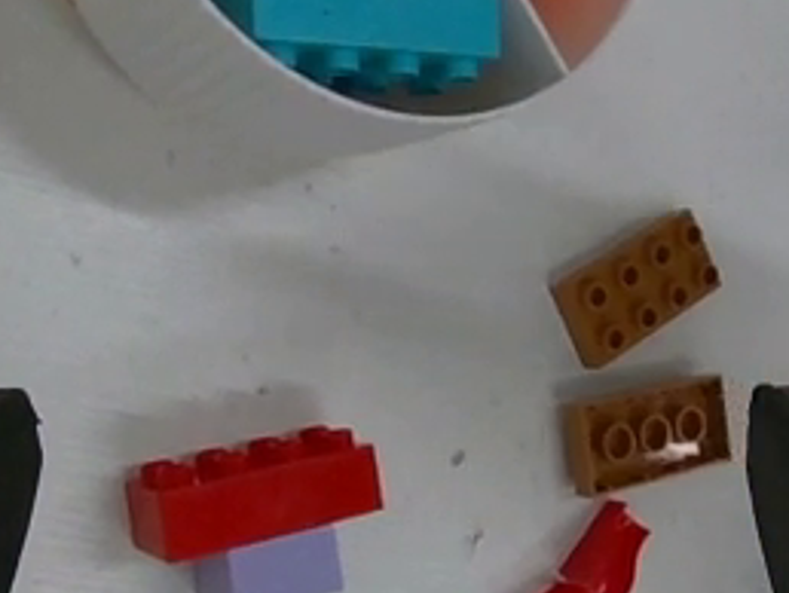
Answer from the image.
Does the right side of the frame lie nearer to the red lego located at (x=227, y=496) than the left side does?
No

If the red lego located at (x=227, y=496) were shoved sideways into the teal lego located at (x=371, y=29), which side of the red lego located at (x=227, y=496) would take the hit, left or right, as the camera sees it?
Right

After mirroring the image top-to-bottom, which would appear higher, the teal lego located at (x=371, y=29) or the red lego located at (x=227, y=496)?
The red lego

